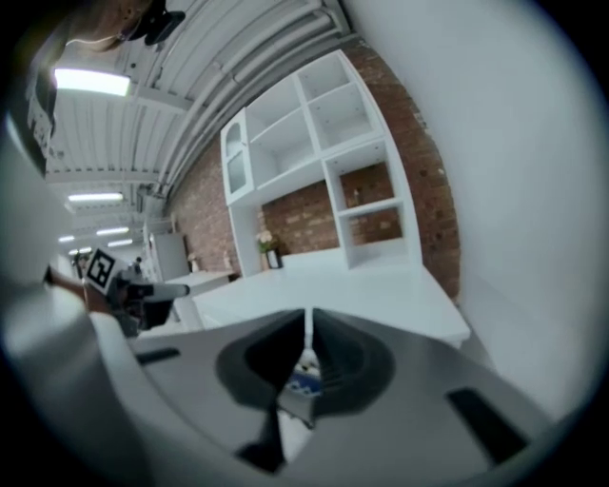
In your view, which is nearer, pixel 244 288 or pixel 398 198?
pixel 398 198

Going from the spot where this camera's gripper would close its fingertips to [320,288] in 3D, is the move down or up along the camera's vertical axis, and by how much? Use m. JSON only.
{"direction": "down", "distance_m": 0.116}

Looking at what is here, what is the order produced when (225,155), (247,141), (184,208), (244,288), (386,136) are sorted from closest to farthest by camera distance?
(386,136)
(244,288)
(247,141)
(225,155)
(184,208)

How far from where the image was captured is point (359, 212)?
0.570m

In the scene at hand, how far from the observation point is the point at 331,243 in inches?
36.03

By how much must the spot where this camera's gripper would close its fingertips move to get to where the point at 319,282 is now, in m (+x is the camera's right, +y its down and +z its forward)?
(0.042, 0.114, 0.434)

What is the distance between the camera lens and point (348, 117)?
655mm

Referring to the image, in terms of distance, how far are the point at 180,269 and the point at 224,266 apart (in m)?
1.252

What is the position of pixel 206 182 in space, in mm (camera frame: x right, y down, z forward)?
(-1384, -773, 1550)

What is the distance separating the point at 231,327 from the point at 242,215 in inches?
40.64

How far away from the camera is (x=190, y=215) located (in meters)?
1.881

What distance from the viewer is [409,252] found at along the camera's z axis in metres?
0.519

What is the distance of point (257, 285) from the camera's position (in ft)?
2.199

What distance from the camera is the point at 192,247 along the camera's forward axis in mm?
1979

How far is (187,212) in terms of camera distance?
1.933 meters

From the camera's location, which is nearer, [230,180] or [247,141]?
[247,141]

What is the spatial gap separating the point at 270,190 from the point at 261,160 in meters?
0.227

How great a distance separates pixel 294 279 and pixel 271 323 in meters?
0.596

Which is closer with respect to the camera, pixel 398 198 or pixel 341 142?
pixel 398 198

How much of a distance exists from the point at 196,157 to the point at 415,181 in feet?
8.937

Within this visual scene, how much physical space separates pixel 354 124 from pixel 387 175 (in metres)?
0.356

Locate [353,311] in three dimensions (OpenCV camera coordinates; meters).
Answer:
(0.099, 0.164, 0.298)

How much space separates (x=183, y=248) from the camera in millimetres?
2027

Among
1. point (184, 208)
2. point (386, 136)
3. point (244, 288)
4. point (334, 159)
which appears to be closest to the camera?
point (386, 136)

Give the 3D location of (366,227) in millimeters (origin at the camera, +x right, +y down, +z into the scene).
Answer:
(333, -74, 801)

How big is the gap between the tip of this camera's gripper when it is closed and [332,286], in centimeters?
39.2

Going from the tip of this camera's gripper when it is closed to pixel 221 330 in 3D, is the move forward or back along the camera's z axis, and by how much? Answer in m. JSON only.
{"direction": "back", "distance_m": 0.045}
